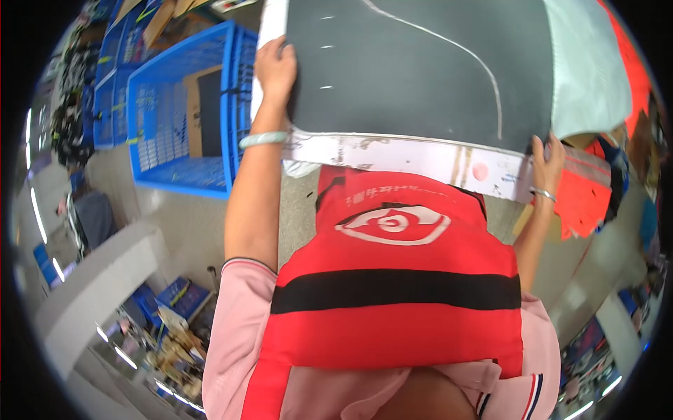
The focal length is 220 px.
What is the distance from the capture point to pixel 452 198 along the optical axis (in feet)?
1.000

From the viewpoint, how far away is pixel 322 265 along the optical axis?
0.197 m

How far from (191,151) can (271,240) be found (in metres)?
1.250

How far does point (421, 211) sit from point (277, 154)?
0.692ft

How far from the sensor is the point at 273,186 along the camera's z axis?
0.291 m

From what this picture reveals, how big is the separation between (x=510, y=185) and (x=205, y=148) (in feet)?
4.680

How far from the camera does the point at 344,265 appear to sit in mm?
191

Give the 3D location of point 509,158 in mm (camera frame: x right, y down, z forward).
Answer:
(311, -93, 315)

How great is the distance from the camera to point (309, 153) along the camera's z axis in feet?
1.264

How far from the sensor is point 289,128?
1.203ft

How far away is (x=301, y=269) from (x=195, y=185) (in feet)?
2.627

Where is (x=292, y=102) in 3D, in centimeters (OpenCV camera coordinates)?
(-9.6, -18.7, 34.5)

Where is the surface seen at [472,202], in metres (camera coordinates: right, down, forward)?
(0.222, -0.009, 0.333)

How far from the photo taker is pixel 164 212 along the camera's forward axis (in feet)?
4.678

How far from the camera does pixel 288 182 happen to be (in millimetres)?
1195

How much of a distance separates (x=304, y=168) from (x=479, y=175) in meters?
0.726

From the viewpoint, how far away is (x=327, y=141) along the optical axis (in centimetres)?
37.1
